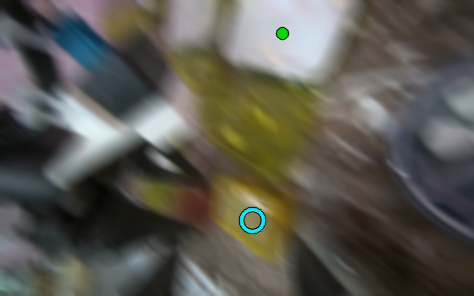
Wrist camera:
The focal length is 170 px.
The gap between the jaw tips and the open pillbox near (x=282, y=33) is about 0.125m.
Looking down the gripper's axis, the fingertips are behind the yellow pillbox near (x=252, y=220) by 0.025m.
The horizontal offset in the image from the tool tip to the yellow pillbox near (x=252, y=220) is 0.012m right.
